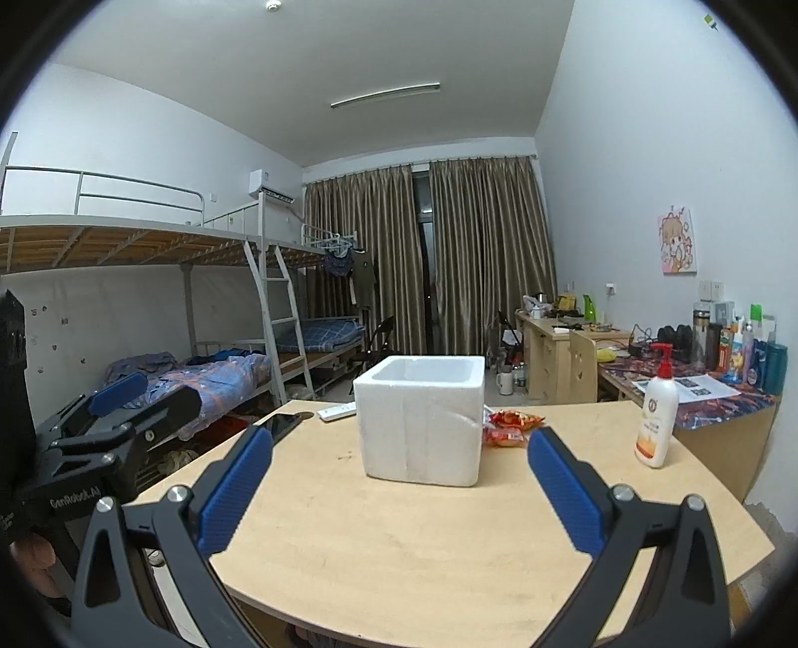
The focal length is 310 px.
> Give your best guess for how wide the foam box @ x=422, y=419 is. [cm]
17.6 centimetres or so.
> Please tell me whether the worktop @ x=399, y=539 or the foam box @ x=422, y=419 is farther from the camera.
I think the foam box.
